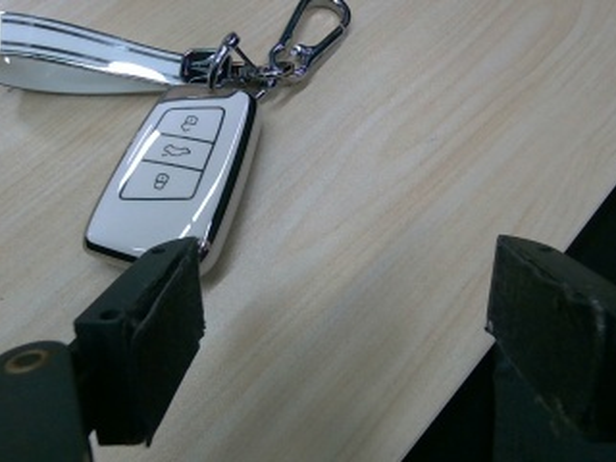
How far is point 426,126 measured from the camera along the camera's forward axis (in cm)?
15.0

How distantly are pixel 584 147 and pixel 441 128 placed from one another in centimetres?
5.1

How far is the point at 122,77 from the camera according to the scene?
0.473 ft

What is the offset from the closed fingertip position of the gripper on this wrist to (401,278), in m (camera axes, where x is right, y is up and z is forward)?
(0.018, -0.007, 0.017)

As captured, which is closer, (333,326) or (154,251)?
(154,251)

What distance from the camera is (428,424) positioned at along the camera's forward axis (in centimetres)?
11.6

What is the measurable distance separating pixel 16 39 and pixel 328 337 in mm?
138

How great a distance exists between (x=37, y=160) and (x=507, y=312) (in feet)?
0.501

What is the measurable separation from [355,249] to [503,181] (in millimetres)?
57

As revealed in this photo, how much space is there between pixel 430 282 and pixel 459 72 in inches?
3.30

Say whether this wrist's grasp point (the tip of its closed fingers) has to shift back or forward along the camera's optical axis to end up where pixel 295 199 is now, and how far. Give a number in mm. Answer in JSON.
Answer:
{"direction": "forward", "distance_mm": 26}

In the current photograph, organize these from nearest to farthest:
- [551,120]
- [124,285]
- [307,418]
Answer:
1. [124,285]
2. [307,418]
3. [551,120]

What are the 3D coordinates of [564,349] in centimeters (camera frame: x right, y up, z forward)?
(4.4, -2.0, 7.0)

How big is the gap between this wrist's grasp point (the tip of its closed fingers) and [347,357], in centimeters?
3.1

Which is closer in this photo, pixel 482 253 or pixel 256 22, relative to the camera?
pixel 482 253

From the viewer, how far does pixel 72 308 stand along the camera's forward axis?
0.127 metres

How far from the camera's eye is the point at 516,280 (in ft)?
0.276

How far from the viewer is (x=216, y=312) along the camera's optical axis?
127 millimetres

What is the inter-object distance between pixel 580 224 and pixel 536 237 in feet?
0.055

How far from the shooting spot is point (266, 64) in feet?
0.518

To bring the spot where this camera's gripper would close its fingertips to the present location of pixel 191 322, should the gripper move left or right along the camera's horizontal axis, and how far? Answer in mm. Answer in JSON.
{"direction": "left", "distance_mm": 36}

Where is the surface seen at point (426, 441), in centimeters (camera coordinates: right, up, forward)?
(3.4, -6.0, 11.8)

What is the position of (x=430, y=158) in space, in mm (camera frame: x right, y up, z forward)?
(43, 25, 145)

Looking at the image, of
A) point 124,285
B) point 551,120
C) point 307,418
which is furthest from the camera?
point 551,120

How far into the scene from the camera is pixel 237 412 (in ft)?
0.385

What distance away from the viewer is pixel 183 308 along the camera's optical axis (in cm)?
8.3

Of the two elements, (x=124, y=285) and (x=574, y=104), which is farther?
(x=574, y=104)
